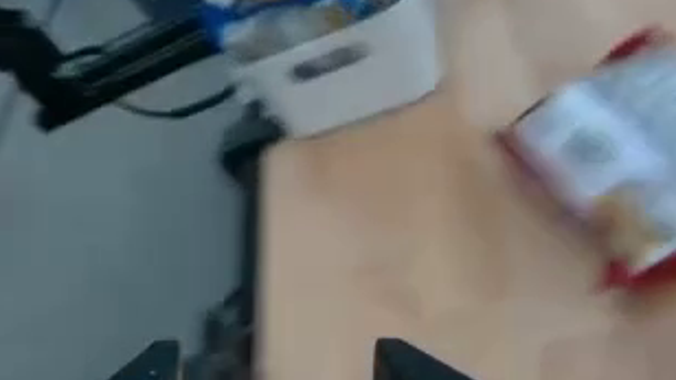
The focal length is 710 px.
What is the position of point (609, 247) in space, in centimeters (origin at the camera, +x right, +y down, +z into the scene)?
(12.6, 2.8, 36.3)

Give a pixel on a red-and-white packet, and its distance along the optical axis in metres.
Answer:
(663,174), 0.356 metres

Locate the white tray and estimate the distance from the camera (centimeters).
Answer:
(345, 53), 49.1 centimeters

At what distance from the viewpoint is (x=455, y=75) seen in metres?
0.530

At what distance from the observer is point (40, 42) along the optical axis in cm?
69.7

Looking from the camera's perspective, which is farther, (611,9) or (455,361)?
(611,9)

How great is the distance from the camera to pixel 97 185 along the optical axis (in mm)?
2251

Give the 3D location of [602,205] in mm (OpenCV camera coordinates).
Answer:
(123, 8, 364)

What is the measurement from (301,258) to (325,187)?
6.1 cm

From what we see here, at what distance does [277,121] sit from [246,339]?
17.5 centimetres

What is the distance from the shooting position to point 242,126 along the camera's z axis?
58.6 cm

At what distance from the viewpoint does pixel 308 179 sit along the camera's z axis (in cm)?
52.1

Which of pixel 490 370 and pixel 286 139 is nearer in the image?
pixel 490 370

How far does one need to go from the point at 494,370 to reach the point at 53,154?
2.463m

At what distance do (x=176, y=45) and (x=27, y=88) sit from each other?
164 mm

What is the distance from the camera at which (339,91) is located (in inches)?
20.20

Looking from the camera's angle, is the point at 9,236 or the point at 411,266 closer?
the point at 411,266

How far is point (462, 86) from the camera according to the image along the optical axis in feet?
1.704

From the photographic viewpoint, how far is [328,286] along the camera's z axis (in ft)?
1.460
